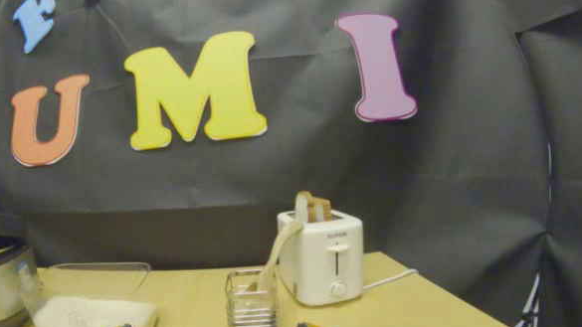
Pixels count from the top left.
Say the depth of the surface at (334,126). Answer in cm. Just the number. 72.5
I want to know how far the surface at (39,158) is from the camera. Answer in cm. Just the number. 74.1
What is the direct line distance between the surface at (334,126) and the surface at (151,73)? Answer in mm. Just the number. 474
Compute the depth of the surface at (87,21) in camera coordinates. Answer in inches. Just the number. 32.1
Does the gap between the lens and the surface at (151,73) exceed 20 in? yep
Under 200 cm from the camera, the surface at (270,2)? yep
